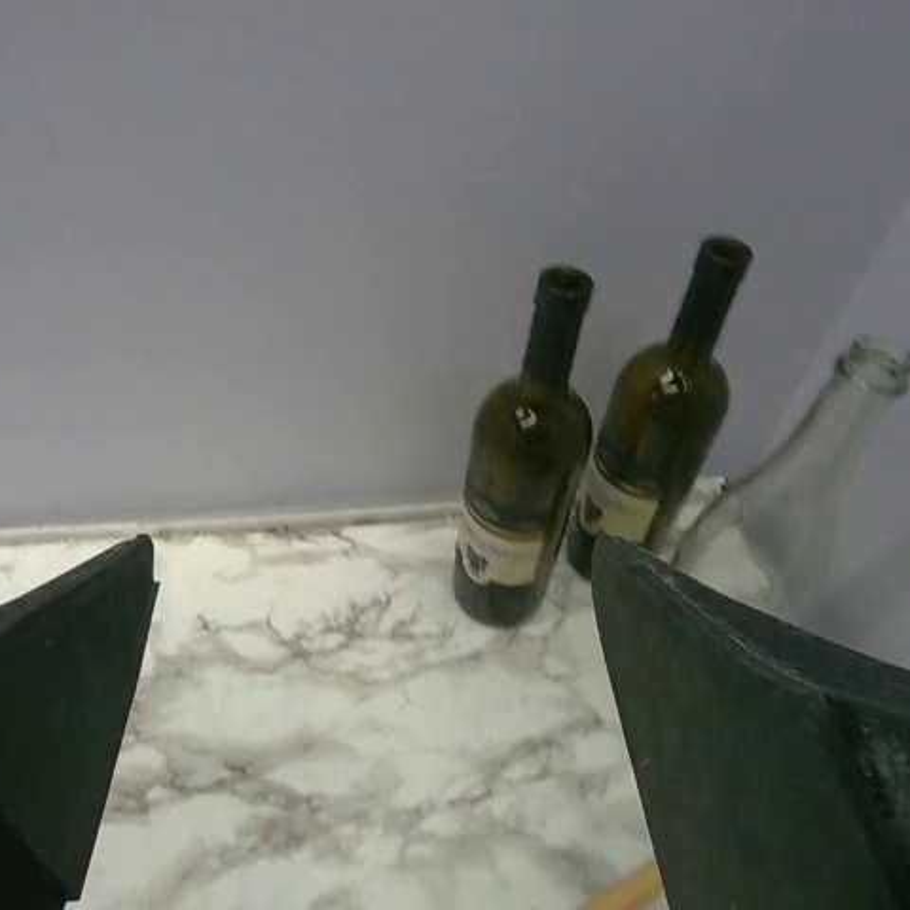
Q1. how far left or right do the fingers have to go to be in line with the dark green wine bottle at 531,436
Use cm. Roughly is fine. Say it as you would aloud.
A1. right eight centimetres

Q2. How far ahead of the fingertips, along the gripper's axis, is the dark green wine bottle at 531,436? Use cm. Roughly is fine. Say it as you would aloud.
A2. twenty-one centimetres

